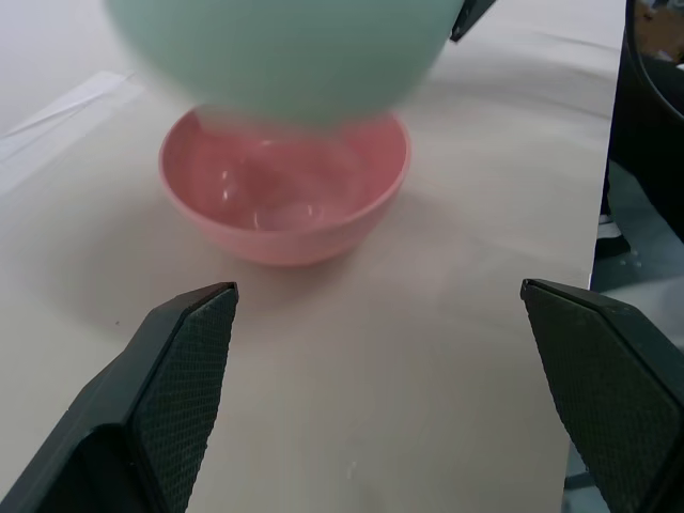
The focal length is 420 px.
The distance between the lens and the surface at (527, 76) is 38 cm.
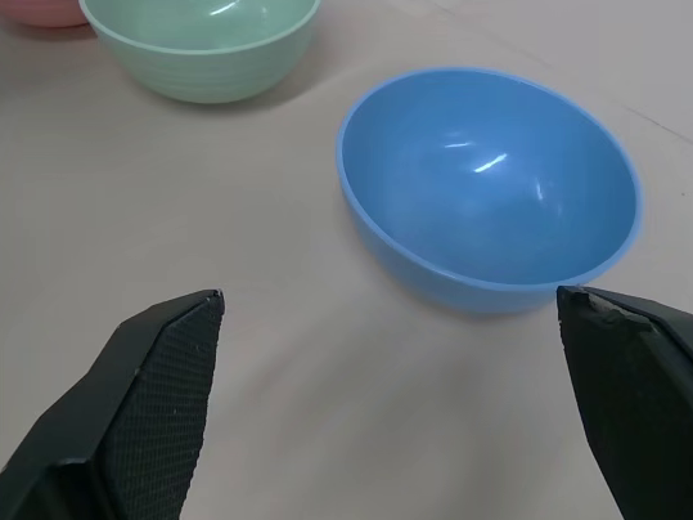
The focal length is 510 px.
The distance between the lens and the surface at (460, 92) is 26 cm.
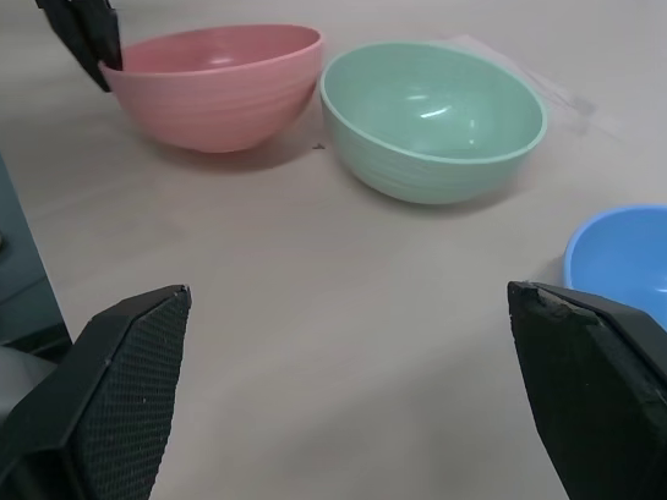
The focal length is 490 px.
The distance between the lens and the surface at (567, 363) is 8 cm.
